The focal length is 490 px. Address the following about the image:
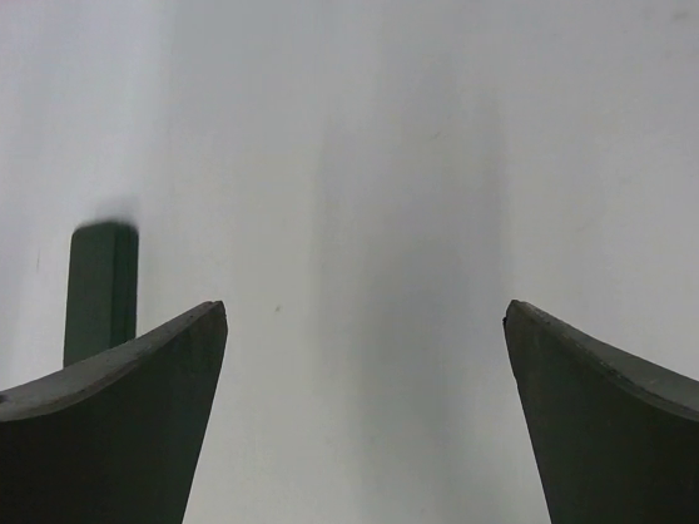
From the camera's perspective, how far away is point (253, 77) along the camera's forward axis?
1.674 feet

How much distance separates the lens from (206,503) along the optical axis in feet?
1.476

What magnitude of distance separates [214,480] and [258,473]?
0.048 meters

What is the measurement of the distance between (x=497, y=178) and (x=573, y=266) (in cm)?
9.1

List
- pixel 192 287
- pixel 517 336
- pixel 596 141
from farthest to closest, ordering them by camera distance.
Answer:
pixel 192 287 → pixel 596 141 → pixel 517 336

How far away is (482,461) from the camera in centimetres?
36.3

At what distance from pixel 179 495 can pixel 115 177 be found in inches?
20.56

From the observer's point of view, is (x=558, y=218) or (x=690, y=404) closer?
(x=690, y=404)

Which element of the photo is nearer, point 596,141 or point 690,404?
point 690,404

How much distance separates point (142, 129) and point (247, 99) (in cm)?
14.1

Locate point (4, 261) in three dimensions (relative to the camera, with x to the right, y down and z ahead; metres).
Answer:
(-0.427, -0.001, 0.616)

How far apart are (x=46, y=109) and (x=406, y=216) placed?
0.511 meters

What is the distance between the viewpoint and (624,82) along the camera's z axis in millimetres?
365

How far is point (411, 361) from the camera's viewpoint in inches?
15.62

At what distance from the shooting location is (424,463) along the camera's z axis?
0.380m

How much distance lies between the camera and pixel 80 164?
0.592 meters

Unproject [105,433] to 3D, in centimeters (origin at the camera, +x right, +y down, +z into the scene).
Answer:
(-4.2, 3.0, 8.6)

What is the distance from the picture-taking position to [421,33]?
441 mm

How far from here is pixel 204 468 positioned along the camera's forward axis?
0.456 metres

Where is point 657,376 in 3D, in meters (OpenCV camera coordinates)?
(0.057, 0.021, 0.088)

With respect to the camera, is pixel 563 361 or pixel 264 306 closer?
pixel 563 361

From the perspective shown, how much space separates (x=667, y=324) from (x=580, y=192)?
0.112 metres

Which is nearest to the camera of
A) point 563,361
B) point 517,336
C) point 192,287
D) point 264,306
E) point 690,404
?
point 690,404
